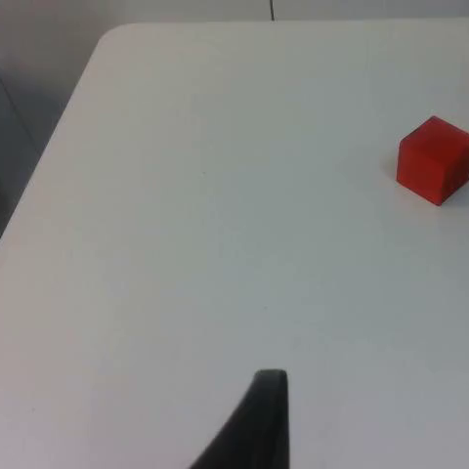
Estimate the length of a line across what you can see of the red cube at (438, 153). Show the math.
Real size ≈ 6.7 cm
Edges: (417, 193), (453, 125)
Size in the image = √((453 - 417)² + (193 - 125)²) = 77 px
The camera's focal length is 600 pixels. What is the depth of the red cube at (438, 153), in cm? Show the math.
Depth = focal length × real size / size in the image = 600 × 6.7 / 77 = 52.2 cm
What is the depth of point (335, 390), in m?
0.431
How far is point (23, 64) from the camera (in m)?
0.833
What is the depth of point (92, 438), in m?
0.416
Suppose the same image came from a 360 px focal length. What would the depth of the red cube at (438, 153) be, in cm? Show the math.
Depth = focal length × real size / size in the image = 360 × 6.7 / 77 = 31.3 cm
